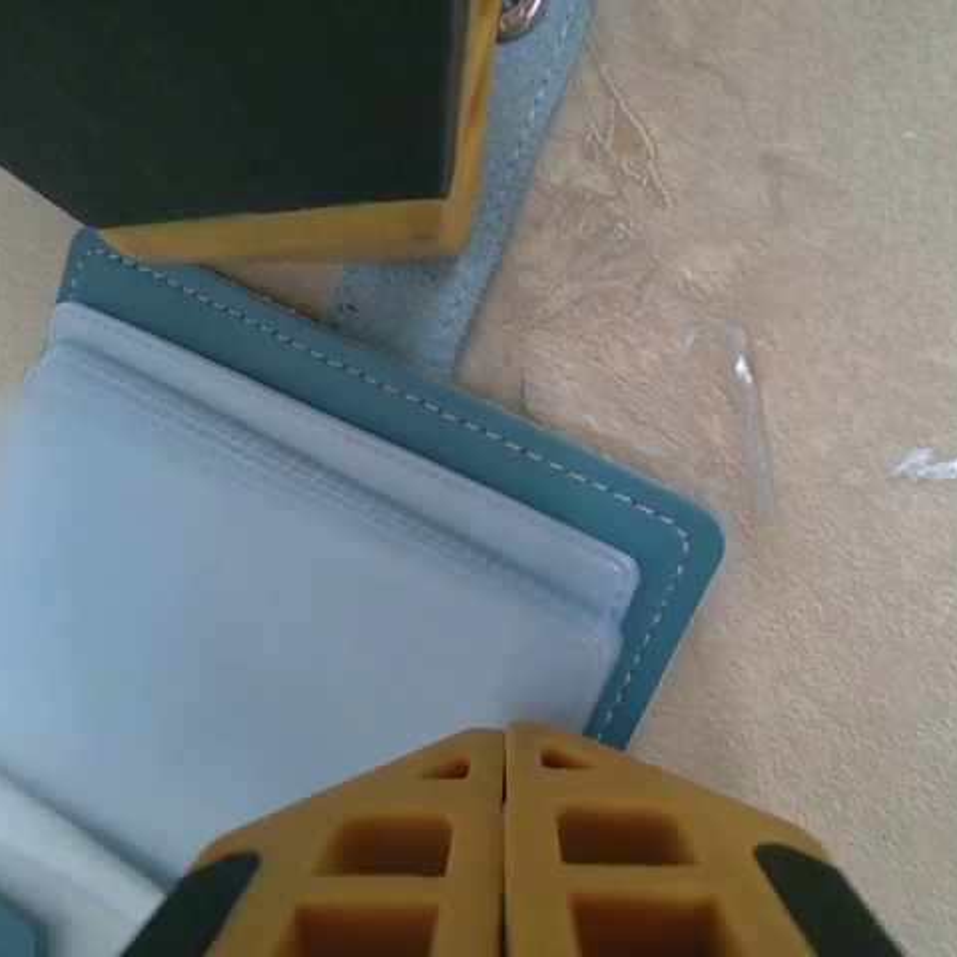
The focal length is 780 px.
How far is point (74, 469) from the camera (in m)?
0.112
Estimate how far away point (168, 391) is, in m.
0.109
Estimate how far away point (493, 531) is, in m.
0.098
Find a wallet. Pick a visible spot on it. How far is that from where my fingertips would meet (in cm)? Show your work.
Where the fingertips would meet: pixel (501, 756), depth ≈ 9.4 cm
Wallet: pixel (252, 563), depth ≈ 10.4 cm
Forward = object depth − fingertip depth = 10.4 − 9.4 = 1.0 cm
Right of the fingertips ≈ -3.3 cm
Down from the fingertips ≈ -2.2 cm
Distance = √(forward² + right² + down²) = √(1.0² + (-3.3)² + (-2.2)²) = 4.1 cm
